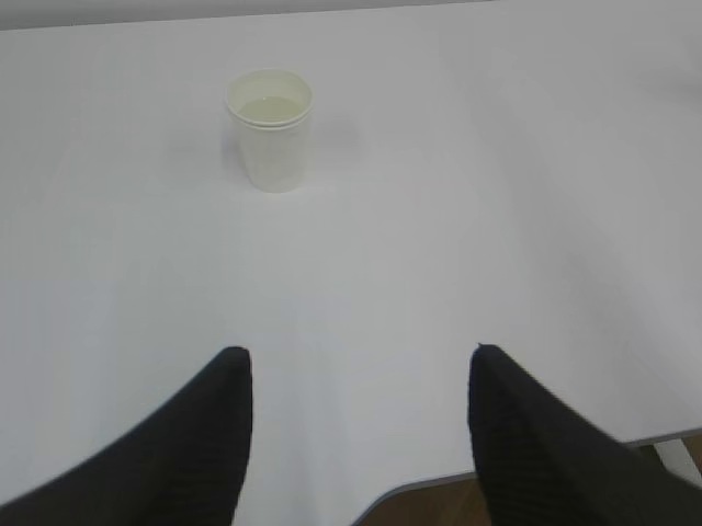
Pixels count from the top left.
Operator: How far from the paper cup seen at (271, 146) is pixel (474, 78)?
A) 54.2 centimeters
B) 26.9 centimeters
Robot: B)
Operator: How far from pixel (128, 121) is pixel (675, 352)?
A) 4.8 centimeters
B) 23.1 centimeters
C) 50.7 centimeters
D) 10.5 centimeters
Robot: C)
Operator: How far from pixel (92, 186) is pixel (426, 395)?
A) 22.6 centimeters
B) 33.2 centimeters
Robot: B)
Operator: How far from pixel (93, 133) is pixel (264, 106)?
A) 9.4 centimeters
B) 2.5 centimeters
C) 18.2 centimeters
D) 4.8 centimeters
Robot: C)
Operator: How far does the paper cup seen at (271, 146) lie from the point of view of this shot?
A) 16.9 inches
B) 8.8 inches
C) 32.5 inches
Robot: A)
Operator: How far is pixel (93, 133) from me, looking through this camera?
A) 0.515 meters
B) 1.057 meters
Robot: A)
